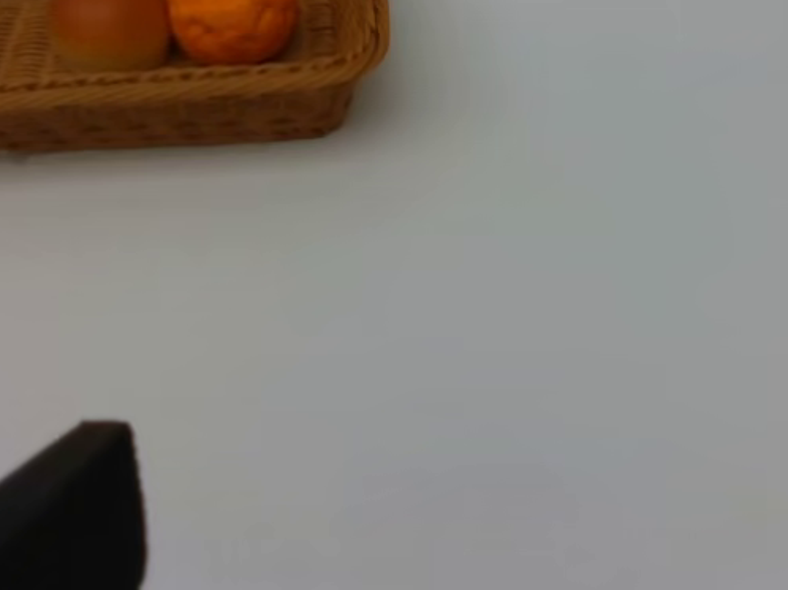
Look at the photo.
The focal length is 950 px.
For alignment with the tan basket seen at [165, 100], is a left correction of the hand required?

yes

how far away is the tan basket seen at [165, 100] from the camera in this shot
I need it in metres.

0.470

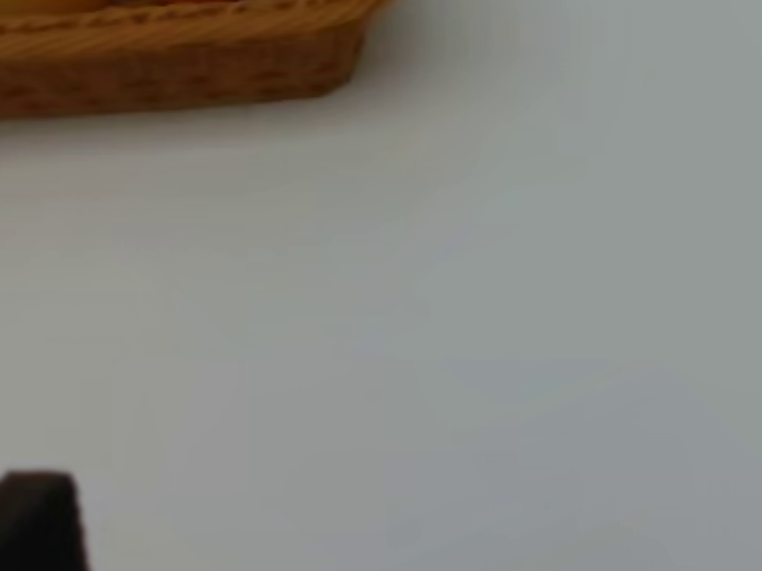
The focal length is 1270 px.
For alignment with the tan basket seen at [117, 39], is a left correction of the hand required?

yes

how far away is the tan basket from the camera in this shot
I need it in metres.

0.465

